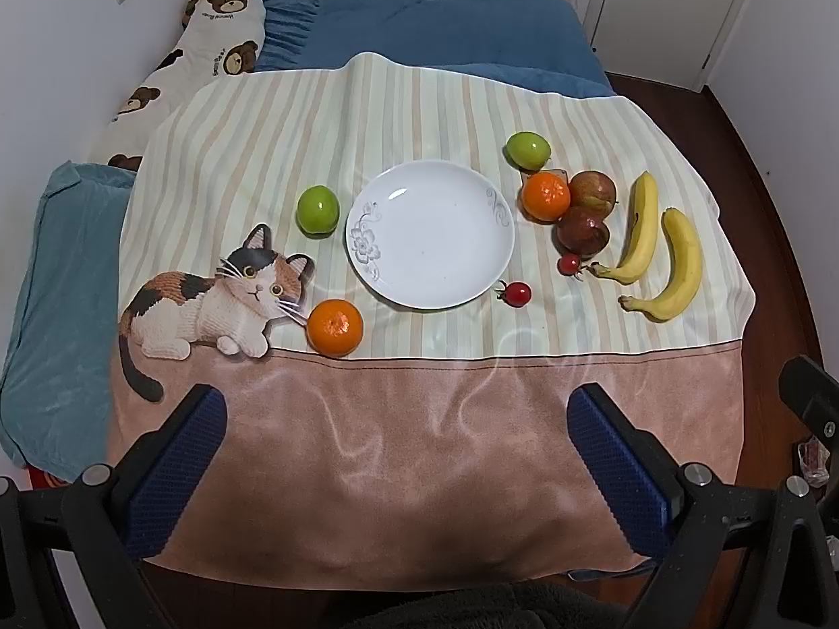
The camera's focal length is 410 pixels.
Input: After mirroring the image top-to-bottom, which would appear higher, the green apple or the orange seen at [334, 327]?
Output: the orange
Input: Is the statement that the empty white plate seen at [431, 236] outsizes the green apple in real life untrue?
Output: no
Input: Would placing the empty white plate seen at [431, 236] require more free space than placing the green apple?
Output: yes
